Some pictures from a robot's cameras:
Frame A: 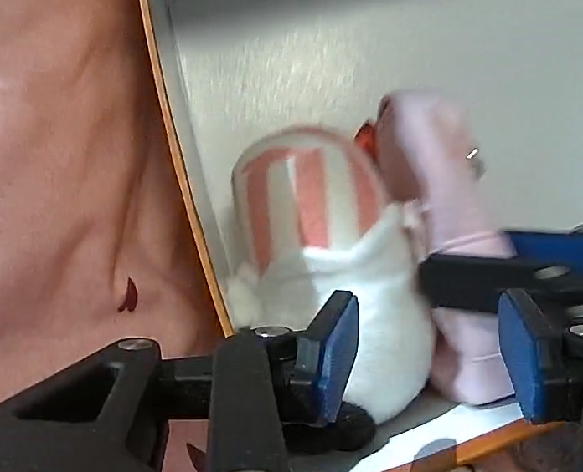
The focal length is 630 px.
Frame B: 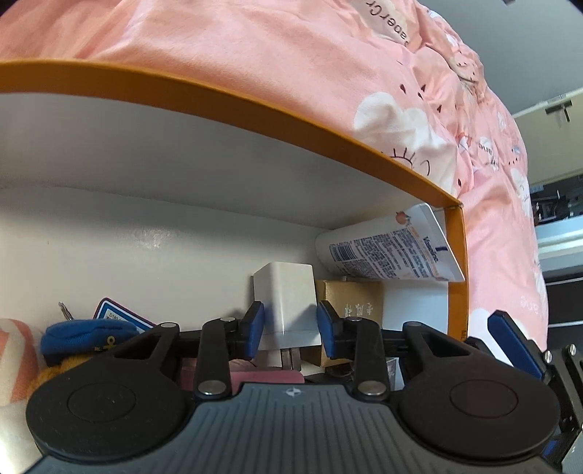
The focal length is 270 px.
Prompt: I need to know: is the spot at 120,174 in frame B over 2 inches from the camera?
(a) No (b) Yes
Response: b

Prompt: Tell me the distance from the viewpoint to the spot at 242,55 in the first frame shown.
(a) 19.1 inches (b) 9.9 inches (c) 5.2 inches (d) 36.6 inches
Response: b

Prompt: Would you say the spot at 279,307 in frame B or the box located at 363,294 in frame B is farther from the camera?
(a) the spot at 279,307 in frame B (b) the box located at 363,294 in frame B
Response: b

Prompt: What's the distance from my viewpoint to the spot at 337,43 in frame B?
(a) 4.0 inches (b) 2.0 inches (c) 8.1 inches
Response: c

